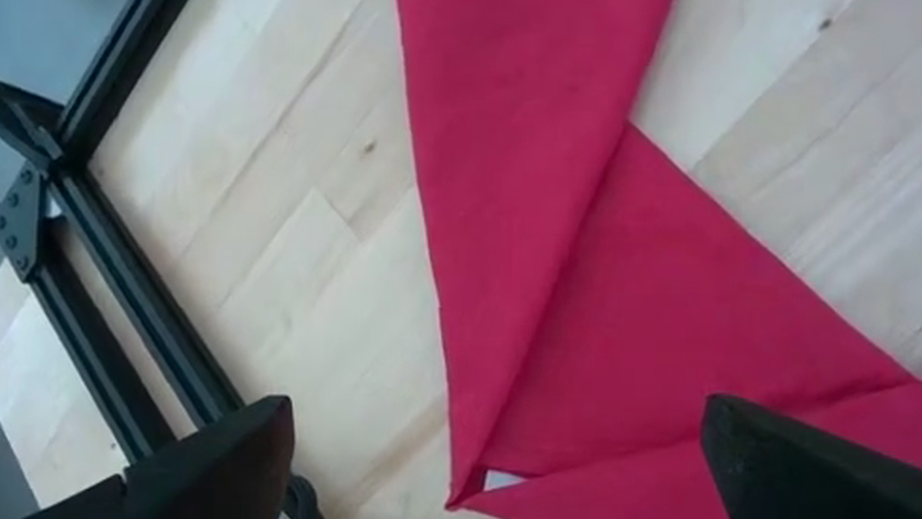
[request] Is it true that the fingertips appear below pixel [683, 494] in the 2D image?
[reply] No.
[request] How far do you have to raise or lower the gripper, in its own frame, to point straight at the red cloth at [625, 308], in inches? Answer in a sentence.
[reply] The gripper should go 1 in down.
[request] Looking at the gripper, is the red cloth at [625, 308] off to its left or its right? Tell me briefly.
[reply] Right.
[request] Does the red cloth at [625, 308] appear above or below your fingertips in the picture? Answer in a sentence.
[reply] The red cloth at [625, 308] appears above the fingertips in the picture.
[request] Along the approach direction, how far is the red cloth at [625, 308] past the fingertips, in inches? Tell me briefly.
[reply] About 5 in.
